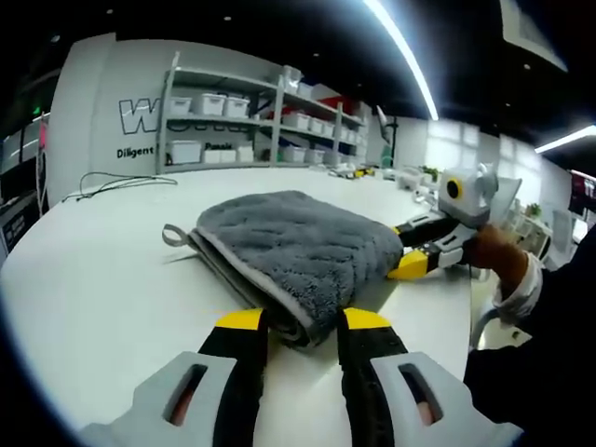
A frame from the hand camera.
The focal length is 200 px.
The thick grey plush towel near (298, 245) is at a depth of 0.14 meters.
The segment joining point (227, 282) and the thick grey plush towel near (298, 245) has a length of 0.08 meters.
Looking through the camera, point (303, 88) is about 2.66 meters away.
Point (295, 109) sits 3.33 meters from the camera.
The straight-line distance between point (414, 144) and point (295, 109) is 3.91 meters.
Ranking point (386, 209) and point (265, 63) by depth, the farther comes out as point (265, 63).
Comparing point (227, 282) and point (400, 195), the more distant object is point (400, 195).
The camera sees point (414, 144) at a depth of 4.96 meters.
